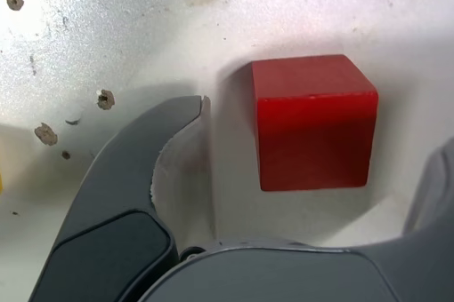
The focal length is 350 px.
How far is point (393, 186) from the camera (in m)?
0.178
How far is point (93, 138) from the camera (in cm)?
17.4
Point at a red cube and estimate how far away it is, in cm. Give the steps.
Pixel: (316, 101)
Opposite edges: (255, 126), (375, 119)
Apparent size = √((375 - 255)² + (126 - 119)²) = 120 px
Real size ≈ 4.0 cm
Distance from the camera = focal length × real size / apparent size = 350 × 4.0 / 120 = 11.7 cm
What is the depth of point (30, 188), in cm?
19.3
